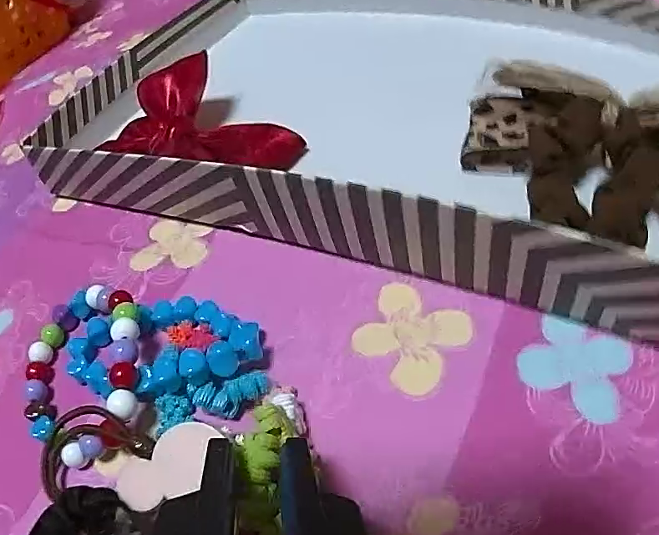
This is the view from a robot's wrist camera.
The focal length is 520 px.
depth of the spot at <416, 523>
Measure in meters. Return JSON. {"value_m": 0.12}
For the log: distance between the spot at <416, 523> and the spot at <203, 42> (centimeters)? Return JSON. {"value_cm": 34}
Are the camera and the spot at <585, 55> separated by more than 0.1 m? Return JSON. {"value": true}
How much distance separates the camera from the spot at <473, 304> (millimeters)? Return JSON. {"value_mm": 166}
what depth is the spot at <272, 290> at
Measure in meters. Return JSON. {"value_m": 0.18}
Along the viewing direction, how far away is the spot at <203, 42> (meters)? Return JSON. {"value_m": 0.34}
